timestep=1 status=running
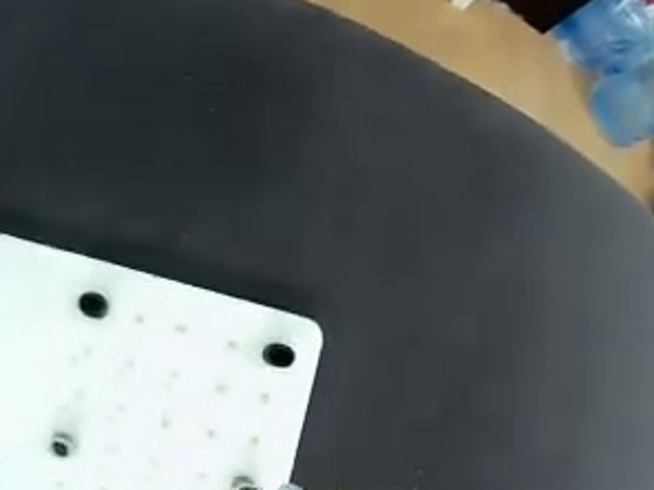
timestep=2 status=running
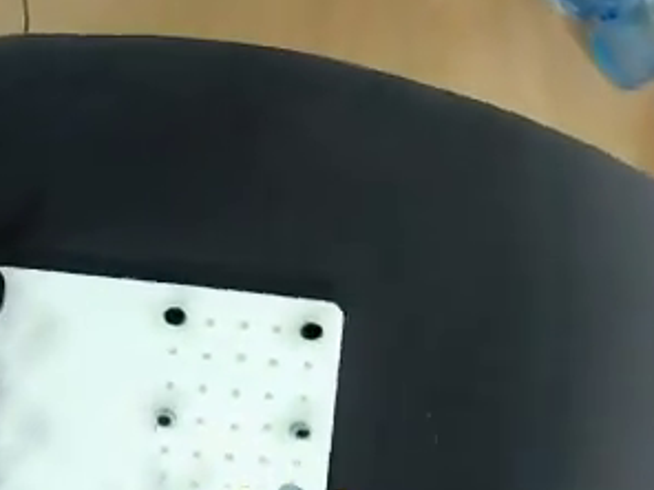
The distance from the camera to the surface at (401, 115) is 13.1 inches.
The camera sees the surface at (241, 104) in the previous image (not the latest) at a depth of 8.8 inches.
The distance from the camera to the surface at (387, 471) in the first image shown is 8.2 inches.
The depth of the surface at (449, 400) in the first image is 8.9 inches.
